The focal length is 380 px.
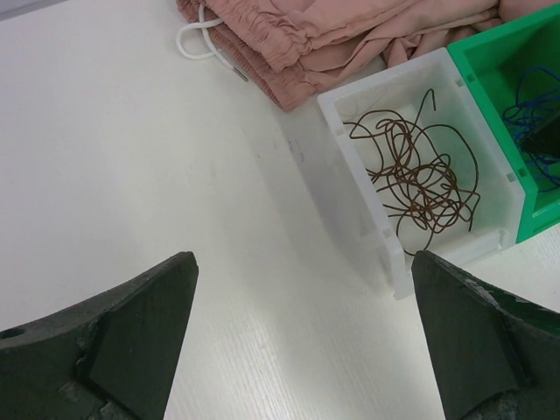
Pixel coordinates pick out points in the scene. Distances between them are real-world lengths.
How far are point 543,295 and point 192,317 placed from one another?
335 millimetres

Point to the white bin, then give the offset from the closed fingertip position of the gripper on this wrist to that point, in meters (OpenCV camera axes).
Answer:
(362, 206), offset (0.059, -0.022, 0.160)

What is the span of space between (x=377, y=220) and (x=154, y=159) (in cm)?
22.8

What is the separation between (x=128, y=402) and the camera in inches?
3.73

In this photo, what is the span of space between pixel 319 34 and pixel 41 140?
28.9 centimetres

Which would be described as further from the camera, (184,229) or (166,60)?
(166,60)

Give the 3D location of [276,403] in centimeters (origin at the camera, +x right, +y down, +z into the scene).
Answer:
(-0.2, 17.3, 33.6)

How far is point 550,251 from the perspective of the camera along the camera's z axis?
1.156 feet

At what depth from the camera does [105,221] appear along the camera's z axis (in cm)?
37.2

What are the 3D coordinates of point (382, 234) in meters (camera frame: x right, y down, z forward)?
(0.079, 0.019, 0.285)

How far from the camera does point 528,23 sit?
316 millimetres

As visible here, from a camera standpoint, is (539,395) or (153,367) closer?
(539,395)

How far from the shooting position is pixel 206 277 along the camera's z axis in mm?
359

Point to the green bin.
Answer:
(557, 206)

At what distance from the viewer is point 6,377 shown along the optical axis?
2.30 inches

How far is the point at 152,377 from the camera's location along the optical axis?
0.109 m

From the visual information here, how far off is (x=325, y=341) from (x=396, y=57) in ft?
0.896

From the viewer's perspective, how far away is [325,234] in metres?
0.363

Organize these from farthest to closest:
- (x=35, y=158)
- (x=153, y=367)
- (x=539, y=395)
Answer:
(x=35, y=158), (x=153, y=367), (x=539, y=395)
